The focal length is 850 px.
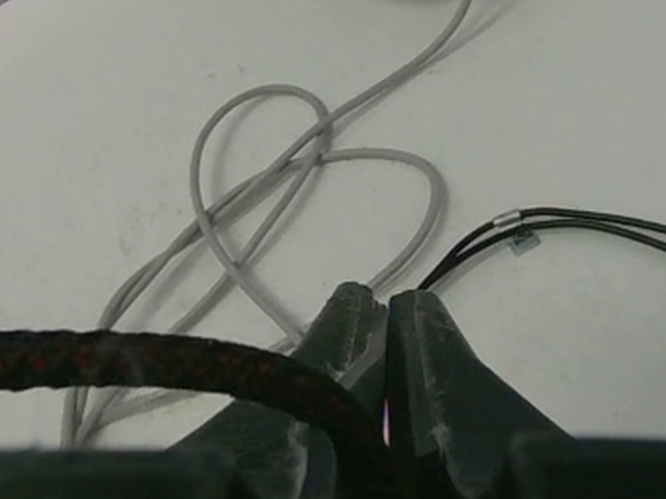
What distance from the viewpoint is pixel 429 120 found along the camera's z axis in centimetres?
35.6

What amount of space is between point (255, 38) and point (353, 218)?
13.4 cm

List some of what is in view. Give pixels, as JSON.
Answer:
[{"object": "grey cable", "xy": [259, 98]}]

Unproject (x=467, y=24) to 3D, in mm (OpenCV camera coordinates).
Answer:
(61, -102, 375)

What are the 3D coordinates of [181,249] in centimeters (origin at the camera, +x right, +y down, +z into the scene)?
(-6.4, 0.0, 37.2)

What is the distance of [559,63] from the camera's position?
343mm

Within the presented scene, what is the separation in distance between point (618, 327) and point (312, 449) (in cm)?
22.3

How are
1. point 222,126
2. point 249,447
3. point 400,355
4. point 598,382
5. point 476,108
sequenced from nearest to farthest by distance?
point 249,447 → point 400,355 → point 598,382 → point 476,108 → point 222,126

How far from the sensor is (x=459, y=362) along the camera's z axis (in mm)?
104

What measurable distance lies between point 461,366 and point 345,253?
0.235 m

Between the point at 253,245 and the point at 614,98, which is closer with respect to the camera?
the point at 614,98

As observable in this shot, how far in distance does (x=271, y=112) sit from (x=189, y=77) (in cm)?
6.3

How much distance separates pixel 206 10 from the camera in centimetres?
45.8

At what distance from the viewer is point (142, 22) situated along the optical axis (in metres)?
0.475

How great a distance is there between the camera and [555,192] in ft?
1.027

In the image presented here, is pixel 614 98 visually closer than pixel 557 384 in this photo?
No

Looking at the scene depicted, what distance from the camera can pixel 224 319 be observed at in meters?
0.345

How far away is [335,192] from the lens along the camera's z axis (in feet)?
1.167
